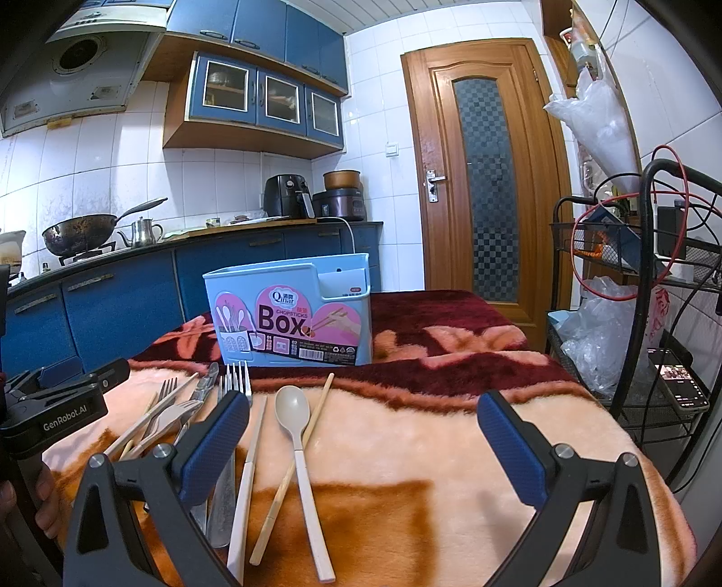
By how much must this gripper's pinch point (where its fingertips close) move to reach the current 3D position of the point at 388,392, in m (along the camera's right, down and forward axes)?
(0.022, 0.031, 0.101)

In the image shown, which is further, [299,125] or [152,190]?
[299,125]

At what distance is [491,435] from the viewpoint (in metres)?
0.091

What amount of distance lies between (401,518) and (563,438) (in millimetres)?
124

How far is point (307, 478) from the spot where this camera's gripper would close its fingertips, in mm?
65

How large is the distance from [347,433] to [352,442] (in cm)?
1.1

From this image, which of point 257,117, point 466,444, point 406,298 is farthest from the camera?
point 257,117

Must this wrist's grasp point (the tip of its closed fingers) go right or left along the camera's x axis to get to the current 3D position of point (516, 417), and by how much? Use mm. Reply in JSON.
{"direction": "right", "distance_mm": 53}

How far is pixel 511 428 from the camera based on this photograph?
2.99 inches

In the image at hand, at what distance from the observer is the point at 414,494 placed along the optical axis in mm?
125

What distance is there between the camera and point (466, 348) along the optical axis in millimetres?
320

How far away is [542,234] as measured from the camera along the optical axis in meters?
1.154

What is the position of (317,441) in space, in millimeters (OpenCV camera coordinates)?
(-30, 89, 176)

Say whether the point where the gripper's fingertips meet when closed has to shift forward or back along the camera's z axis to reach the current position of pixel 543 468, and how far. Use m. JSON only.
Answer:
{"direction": "back", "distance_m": 0.074}

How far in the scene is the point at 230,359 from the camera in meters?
0.308

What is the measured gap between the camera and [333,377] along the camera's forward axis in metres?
0.261

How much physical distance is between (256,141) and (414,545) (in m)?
1.629

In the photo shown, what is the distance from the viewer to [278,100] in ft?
3.579

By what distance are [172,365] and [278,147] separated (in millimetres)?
1511

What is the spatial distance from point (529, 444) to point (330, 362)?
9.44 inches

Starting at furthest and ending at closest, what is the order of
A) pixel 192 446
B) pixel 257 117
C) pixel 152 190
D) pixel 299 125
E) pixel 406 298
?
pixel 299 125, pixel 257 117, pixel 152 190, pixel 406 298, pixel 192 446

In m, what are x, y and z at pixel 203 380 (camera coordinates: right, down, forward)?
(-0.167, 0.071, 0.252)

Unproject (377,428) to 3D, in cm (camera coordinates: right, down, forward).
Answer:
(1.1, 8.2, 18.6)

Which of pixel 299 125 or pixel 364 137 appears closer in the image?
pixel 299 125

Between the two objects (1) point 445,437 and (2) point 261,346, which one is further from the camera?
(2) point 261,346

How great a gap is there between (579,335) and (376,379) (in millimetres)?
348

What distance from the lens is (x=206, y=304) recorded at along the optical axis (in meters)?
0.789
